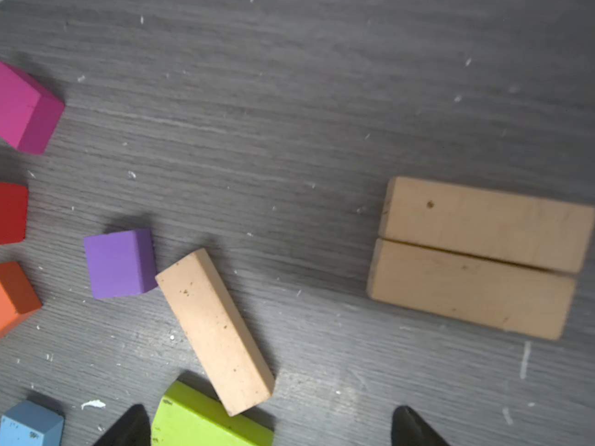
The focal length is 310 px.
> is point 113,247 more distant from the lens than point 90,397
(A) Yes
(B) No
B
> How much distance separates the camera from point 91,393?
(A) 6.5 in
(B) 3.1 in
A
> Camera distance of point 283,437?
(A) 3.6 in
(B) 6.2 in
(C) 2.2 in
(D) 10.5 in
B
